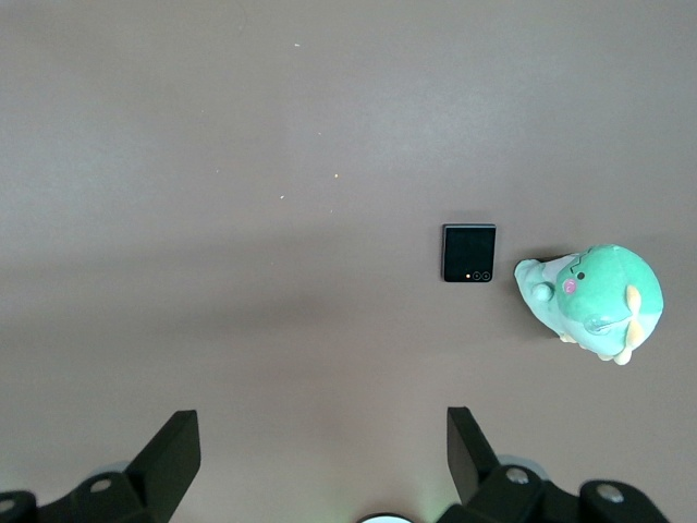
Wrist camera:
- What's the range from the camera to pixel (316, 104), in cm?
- About 57 centimetres
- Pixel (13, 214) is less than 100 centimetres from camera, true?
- Yes
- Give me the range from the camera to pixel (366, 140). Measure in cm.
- About 58 centimetres
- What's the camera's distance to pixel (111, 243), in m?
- About 0.63 metres
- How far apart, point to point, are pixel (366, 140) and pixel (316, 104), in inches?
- About 3 inches
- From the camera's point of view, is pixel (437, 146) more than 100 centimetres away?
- No
